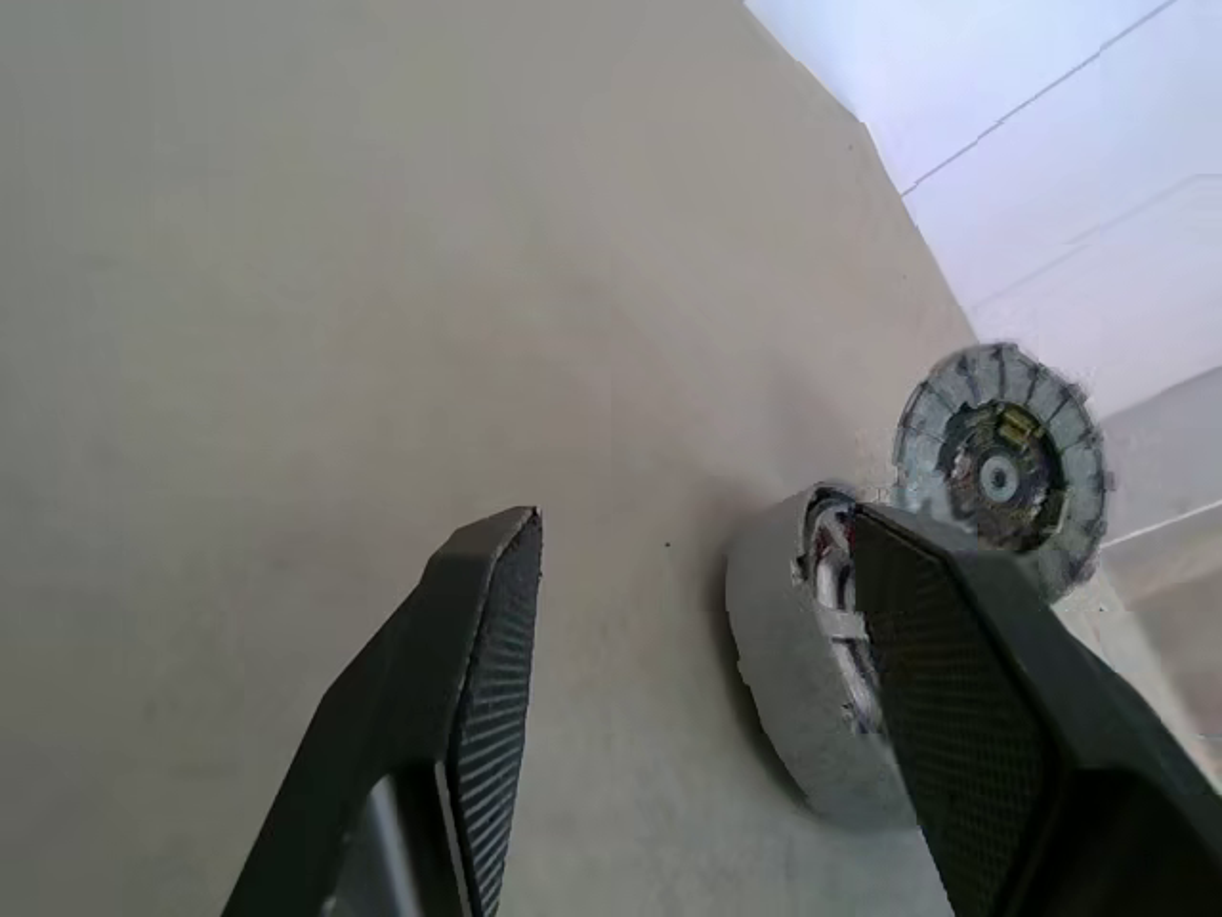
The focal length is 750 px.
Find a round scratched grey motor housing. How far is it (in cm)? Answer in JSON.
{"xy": [999, 444], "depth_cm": 23.0}
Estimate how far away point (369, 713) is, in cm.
6.2
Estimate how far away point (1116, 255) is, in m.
0.84
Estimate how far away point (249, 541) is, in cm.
12.0
